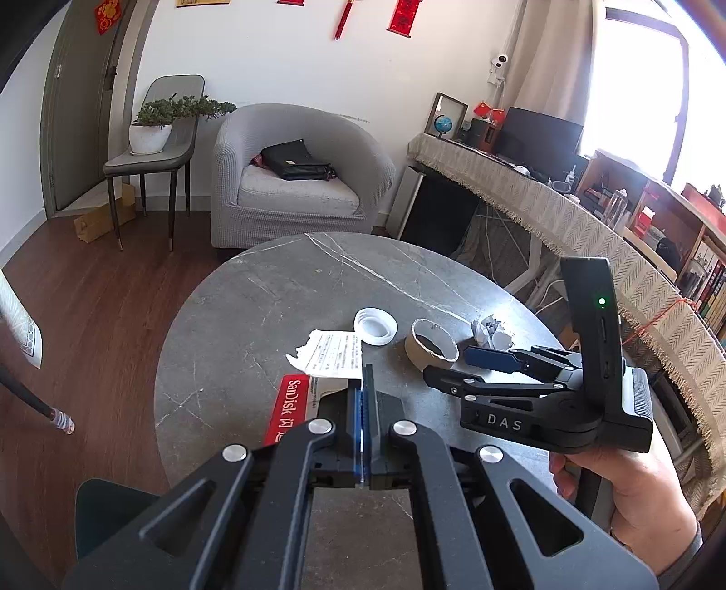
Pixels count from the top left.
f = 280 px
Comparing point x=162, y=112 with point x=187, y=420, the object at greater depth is point x=162, y=112.
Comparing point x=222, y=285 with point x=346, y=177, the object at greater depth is point x=346, y=177.
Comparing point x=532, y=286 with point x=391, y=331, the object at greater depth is point x=532, y=286.
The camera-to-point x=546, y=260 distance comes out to 1052 mm.
